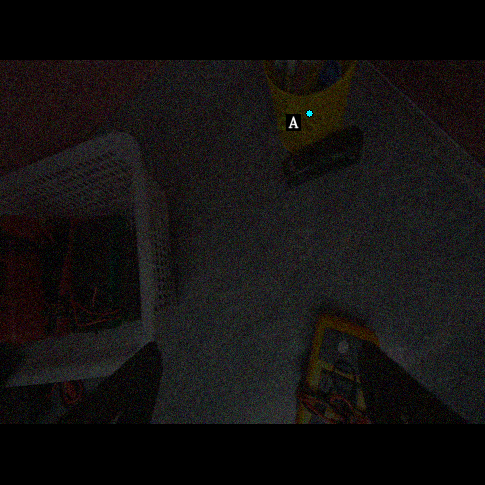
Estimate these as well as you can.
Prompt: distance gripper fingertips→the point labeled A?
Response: 213 millimeters.

